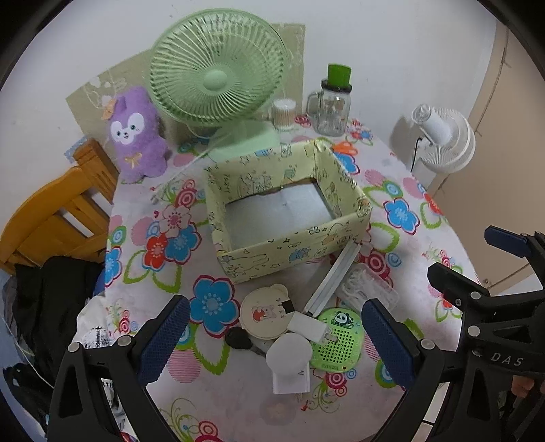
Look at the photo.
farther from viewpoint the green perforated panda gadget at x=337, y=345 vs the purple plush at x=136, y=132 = the purple plush
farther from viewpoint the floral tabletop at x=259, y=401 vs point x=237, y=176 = point x=237, y=176
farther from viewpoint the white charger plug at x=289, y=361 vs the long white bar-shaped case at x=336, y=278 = the long white bar-shaped case
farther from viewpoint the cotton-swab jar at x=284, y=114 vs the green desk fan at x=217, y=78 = the cotton-swab jar
